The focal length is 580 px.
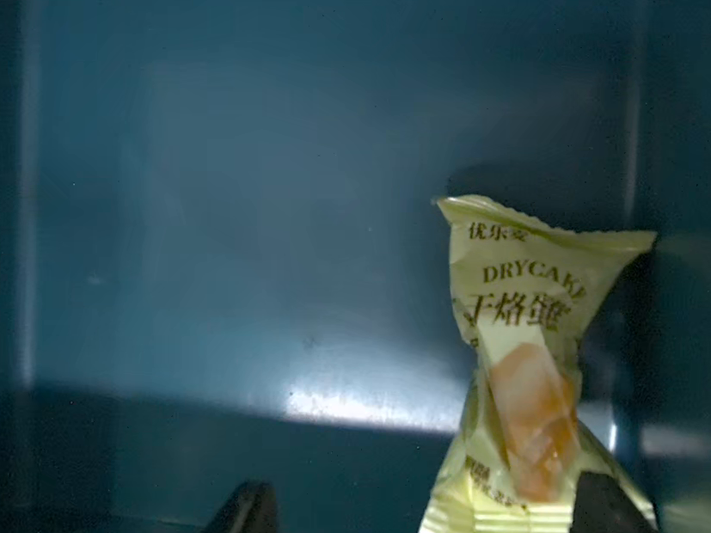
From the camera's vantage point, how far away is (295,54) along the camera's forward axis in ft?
0.535

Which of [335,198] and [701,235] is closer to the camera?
[701,235]

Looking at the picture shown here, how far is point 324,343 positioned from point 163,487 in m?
0.065

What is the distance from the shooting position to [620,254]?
0.438 feet

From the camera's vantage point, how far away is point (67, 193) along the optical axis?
183 mm

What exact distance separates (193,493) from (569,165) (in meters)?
0.142

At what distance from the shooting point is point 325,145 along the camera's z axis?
0.165 metres

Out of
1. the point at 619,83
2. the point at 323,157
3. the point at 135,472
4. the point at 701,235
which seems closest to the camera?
the point at 701,235

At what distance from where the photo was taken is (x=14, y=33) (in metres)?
0.172

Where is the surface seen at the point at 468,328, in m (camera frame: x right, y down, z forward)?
(0.028, 0.013, 0.141)

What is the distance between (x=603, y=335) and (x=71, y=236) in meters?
0.158

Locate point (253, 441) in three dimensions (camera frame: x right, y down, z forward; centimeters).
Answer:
(-2.9, 4.6, 18.2)

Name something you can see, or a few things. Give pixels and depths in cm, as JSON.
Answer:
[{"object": "drawer", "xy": [183, 211], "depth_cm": 17.7}]

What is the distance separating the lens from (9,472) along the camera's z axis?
7.67 inches

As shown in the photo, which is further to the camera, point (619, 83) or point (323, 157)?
point (323, 157)

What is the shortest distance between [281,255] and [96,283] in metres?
0.058

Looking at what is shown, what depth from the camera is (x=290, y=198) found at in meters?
0.170

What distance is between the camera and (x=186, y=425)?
186 mm
